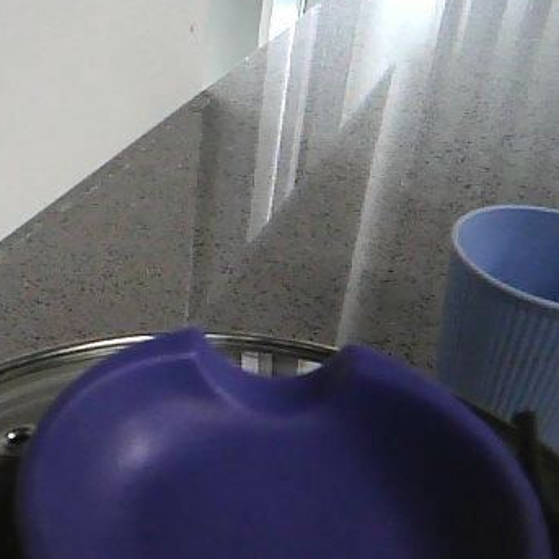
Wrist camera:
To reach the knob at pixel x=287, y=525, the hand has to go right.
The knob at pixel x=287, y=525 lies at roughly 0.094m from the camera.
